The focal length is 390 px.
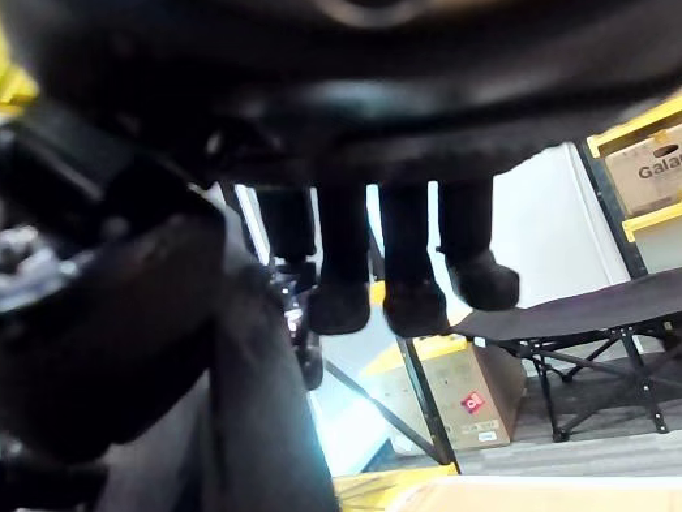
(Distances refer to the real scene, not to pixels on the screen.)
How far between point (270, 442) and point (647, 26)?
0.069 m

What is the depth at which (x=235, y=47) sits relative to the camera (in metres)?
0.046

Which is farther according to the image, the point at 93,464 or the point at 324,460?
the point at 93,464

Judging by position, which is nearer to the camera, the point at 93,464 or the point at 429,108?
the point at 429,108

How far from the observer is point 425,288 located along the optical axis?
4.56 inches

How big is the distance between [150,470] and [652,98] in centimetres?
10.1

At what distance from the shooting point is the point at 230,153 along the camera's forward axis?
0.060m

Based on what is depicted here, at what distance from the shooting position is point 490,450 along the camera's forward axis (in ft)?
5.607

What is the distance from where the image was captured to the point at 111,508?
77 millimetres

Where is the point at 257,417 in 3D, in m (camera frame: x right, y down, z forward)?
(-0.012, 0.023, 0.054)

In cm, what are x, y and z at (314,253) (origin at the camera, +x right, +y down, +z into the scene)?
(-0.8, -0.1, 11.8)

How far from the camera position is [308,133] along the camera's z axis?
57mm

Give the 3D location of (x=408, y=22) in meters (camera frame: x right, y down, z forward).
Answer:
(0.008, -0.026, 0.046)

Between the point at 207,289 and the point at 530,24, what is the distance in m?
0.054

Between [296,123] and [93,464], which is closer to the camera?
[296,123]

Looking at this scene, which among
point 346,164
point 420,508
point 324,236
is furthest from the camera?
point 420,508

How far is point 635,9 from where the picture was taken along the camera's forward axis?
0.046 metres

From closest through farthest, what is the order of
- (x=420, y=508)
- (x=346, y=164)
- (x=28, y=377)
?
1. (x=28, y=377)
2. (x=346, y=164)
3. (x=420, y=508)

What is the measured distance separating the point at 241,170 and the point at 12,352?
0.039 metres

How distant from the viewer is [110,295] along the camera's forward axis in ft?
0.156

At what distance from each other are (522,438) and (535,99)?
1.976 metres

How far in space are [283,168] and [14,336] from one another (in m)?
0.042

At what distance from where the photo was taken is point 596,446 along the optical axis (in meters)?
1.472
